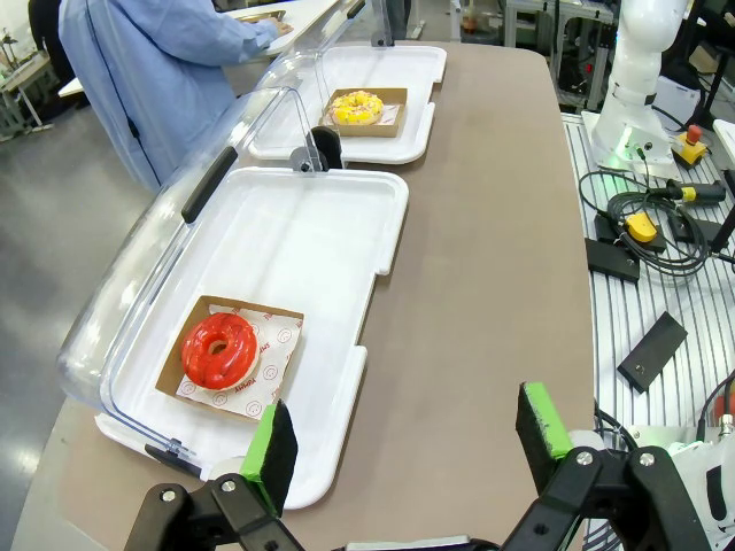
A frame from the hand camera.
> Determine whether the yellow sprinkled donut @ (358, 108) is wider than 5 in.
nope
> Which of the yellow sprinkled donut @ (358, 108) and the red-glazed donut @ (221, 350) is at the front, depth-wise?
the red-glazed donut
